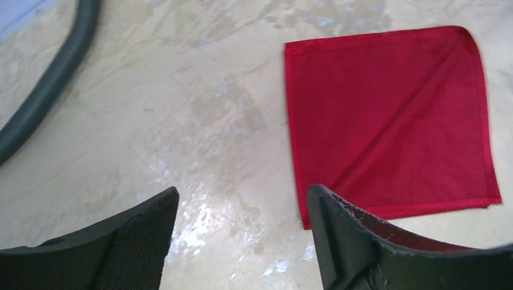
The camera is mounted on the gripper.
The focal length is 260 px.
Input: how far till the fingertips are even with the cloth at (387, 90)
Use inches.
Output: 7.7 inches
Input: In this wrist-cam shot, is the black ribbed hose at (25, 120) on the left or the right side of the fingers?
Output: left
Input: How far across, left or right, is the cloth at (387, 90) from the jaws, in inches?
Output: 6.8 inches to the right
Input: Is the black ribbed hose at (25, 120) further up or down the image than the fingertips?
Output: up
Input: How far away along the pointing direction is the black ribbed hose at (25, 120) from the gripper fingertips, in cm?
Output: 14.1 centimetres
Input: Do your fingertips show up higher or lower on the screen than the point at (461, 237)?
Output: higher
